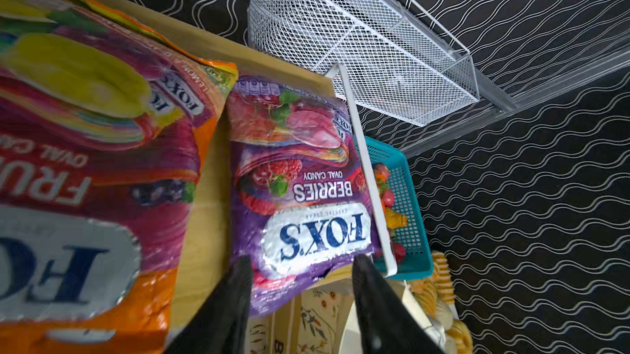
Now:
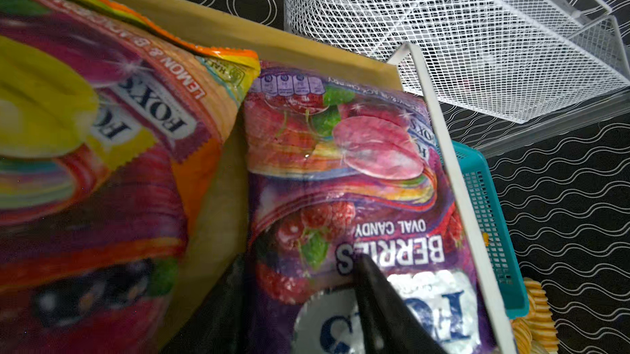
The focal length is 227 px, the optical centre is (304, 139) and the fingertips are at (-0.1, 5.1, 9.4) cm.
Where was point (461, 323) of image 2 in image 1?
[361, 231]
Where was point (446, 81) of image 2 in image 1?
[370, 92]
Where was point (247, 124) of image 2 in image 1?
[230, 111]
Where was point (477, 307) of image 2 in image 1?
[370, 224]
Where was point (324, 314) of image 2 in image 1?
[284, 222]
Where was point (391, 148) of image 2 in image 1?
[322, 130]
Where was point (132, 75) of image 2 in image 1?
[167, 74]
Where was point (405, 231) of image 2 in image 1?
[332, 177]
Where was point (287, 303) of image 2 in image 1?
[261, 214]
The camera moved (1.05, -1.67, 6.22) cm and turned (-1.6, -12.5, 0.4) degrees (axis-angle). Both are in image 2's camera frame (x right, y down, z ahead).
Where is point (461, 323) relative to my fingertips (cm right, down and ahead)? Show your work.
Match in image 1: (361, 231)
Lens distortion: small
With the camera's turn undone = (361, 231) rotated by (1.6, 12.5, -0.4) degrees = (417, 230)
Disparity in y = 230 - 323 = -93 px
Pixels from centre = 230 - 139 = 91 px
Depth = (focal length * move down - pixels from centre * move ahead) / disparity = (227 * (-1.67) - 91 * 6.22) / (-93) = (-379.09 - 566.02) / (-93) = -945.11 / (-93) = 10.2 cm
Right of the camera: about 7.1 cm
Down from the camera: about 7.7 cm
From the fingertips = (right, down, depth) - fingertips = (7.1, 7.7, 10.2) - (-0.1, 5.1, 9.4) = (7.2, 2.6, 0.8) cm
Between the fingers? no
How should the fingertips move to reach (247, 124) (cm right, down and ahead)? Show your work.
Match in image 1: (230, 111)
Lens distortion: small
With the camera's turn undone = (230, 111) rotated by (1.6, 12.5, -0.4) degrees = (282, 106)
Disparity in x = 282 - 247 = 35 px
Pixels from centre = 282 - 304 = -22 px
Depth = (focal length * move right - pixels from centre * move ahead) / disparity = (227 * 1.05 - (-22) * 6.22) / 35 = (238.35 - (-136.84)) / 35 = 375.19 / 35 = 10.7 cm
Right of the camera = (x - centre x) * depth / focal length = (247 - 304) * 10.7 / 227 = -2.7 cm
Down from the camera = (y - centre y) * depth / focal length = (124 - 139) * 10.7 / 227 = -0.7 cm
From the fingertips = (right, down, depth) - fingertips = (-2.7, -0.7, 10.7) - (-0.1, 5.1, 9.4) = (-2.6, -5.8, 1.3) cm
Between the fingers? no
